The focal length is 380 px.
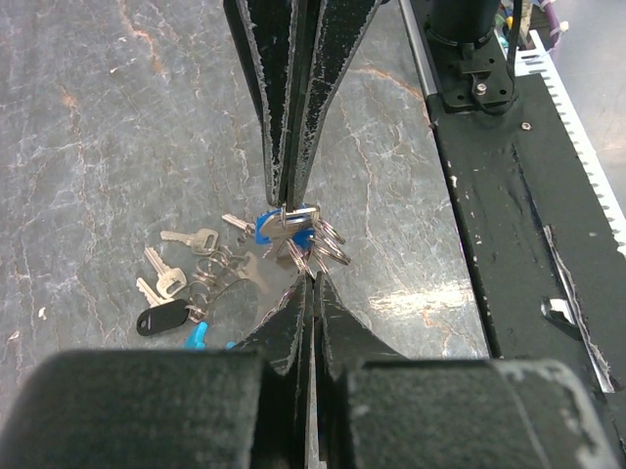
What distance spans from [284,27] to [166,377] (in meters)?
0.087

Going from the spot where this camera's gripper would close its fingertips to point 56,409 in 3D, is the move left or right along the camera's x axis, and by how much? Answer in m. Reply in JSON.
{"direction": "left", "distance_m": 0.019}

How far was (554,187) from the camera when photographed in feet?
1.050

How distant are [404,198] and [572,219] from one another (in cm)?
13.5

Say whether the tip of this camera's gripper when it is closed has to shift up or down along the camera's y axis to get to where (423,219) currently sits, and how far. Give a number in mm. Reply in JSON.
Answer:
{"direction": "up", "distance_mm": 32}

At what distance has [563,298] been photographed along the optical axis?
0.286m

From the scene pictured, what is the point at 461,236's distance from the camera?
0.317 m

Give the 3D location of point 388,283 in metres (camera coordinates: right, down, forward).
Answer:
(0.055, 0.038, 0.302)

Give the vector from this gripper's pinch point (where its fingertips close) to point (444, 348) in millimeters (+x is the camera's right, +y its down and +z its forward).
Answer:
(94, 64, 131)

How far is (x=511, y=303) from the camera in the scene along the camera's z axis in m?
0.288

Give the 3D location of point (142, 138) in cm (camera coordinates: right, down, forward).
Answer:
(-17.4, -9.6, 37.6)

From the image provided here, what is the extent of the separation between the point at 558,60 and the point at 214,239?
1.233 ft

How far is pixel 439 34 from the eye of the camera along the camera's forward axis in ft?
1.232

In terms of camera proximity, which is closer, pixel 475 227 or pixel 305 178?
pixel 305 178

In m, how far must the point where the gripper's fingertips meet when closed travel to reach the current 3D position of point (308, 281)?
0.012

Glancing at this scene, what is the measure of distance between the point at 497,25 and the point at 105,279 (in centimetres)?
44.9

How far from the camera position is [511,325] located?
0.282m

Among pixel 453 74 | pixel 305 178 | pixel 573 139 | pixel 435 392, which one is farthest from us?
pixel 453 74

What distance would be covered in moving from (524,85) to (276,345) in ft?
1.271

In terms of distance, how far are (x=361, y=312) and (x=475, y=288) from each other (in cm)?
9.1

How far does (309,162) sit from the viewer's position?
121mm

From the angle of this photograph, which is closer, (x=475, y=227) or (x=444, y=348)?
(x=444, y=348)

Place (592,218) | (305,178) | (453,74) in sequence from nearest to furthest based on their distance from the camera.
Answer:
(305,178)
(592,218)
(453,74)

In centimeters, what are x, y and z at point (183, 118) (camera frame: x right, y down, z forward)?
(-13.5, -11.7, 38.2)

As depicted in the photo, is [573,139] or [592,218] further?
[573,139]

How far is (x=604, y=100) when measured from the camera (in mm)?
353

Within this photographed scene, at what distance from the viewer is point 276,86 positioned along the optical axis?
10.3 cm
